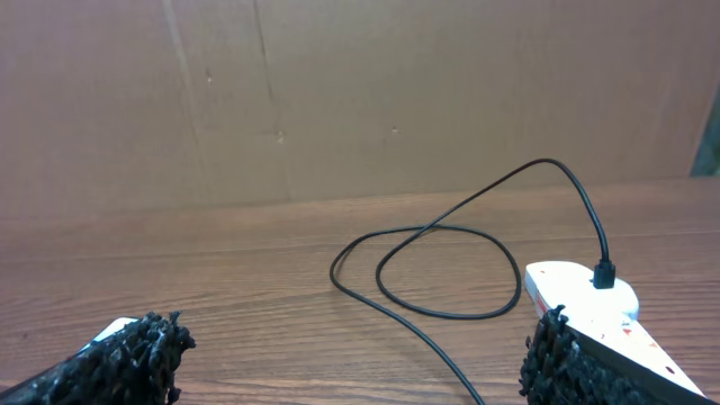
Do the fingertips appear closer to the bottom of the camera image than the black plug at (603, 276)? Yes.
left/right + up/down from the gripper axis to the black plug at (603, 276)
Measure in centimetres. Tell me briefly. It's 19.5cm right and 10.3cm down.
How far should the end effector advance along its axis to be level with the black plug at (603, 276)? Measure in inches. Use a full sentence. The along-axis distance from the fingertips to the black plug at (603, 276) works out to 6.6in.
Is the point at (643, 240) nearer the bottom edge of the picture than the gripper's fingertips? No.
